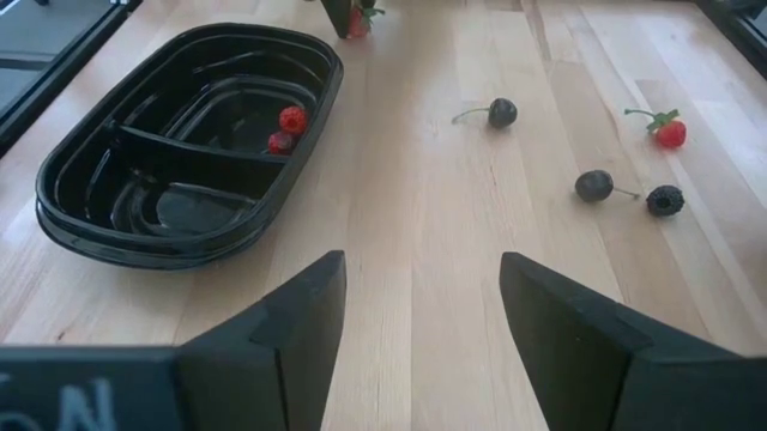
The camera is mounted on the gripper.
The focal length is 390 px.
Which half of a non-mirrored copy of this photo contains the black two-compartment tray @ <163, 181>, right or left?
left
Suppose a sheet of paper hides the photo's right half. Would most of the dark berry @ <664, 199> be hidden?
yes
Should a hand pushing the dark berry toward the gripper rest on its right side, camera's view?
yes
